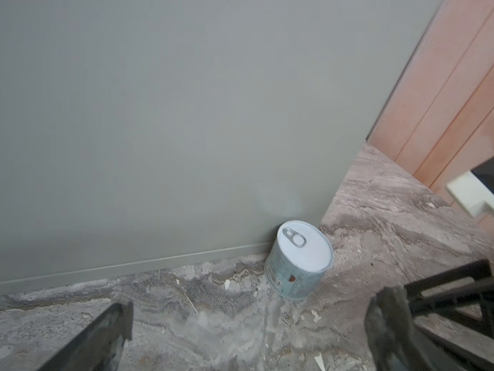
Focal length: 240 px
lateral delta fingertips to the can @ [301, 257]
=> right 7.1 cm
How far forward is the can @ [301, 257], measured from the fingertips along where the gripper points?
=> 16.0 cm
